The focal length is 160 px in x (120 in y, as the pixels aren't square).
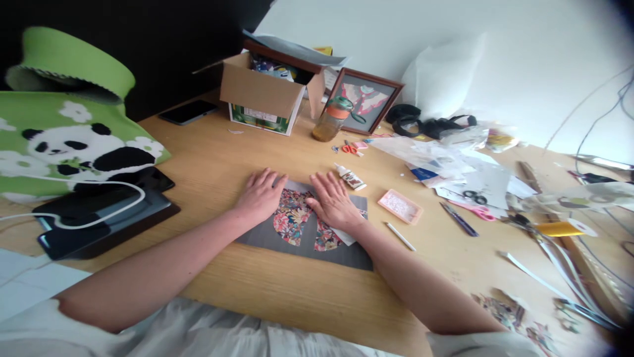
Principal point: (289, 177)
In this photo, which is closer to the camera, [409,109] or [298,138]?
[298,138]

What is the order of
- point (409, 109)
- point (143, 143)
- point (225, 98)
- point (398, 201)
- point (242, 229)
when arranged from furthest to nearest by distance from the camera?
point (409, 109), point (398, 201), point (225, 98), point (143, 143), point (242, 229)

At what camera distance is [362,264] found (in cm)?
28.3

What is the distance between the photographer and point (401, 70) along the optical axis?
0.75m

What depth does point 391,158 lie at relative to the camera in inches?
21.11

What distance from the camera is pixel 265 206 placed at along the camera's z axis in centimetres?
27.6

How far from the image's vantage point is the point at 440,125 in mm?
707

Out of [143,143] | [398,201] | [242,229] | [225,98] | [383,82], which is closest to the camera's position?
[242,229]

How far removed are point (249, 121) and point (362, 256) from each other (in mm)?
529

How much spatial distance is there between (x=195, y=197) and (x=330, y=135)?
1.443 ft

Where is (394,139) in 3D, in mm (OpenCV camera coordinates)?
(424, -204, 626)

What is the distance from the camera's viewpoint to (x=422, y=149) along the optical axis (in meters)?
0.62

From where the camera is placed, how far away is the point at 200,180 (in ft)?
1.09

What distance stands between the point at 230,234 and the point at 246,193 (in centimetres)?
9.6

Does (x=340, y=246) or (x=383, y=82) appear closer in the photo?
(x=340, y=246)

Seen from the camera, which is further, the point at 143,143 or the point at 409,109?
the point at 409,109

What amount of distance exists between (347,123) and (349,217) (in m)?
0.49

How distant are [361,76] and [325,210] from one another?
575 millimetres

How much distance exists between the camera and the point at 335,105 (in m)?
0.41

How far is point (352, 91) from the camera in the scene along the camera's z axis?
0.53 meters

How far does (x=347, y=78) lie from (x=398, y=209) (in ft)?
1.82

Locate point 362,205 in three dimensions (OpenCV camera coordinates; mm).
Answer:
(176, 90, 374)

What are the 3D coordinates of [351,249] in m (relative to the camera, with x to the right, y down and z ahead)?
(0.119, 0.182, 0.298)
